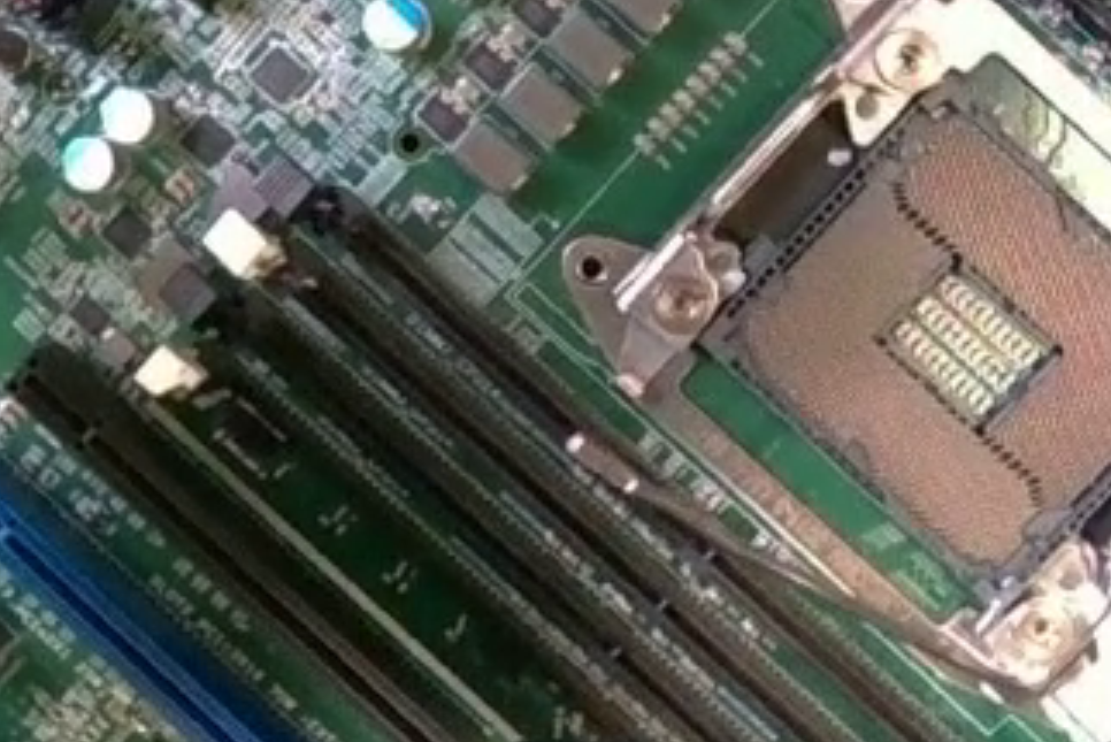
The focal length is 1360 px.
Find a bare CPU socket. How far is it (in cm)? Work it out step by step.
Position in the image: (971, 336)
Opposite edges: (846, 464), (1088, 218)
Size in the image = √((1088 − 846)² + (464 − 218)²) = 345 px
True size ≈ 4.9 cm
Depth = focal length × true size / size in the image = 1360 × 4.9 / 345 = 19.3 cm
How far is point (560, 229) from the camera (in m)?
0.202
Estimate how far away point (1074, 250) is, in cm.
19.3
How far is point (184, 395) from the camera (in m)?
0.186
